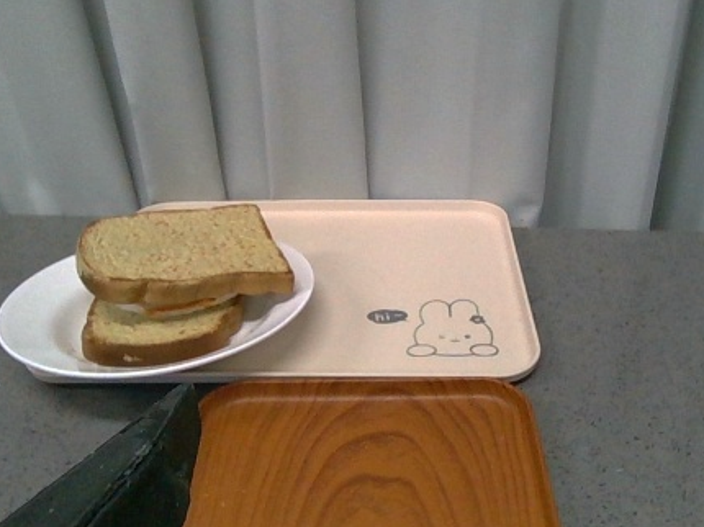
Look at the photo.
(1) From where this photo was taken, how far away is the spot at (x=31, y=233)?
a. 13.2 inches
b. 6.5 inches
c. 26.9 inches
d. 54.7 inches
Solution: c
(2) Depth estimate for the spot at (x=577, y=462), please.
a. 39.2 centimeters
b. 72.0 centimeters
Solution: a
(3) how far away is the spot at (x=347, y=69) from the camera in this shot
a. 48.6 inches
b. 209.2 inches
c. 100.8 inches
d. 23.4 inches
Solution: d
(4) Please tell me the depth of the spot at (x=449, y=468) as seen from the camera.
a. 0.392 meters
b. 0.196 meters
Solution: a
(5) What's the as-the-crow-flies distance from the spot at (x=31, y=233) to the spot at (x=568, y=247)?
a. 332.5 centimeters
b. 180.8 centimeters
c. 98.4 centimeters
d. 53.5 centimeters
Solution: d
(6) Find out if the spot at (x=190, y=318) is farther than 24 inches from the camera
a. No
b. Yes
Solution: a
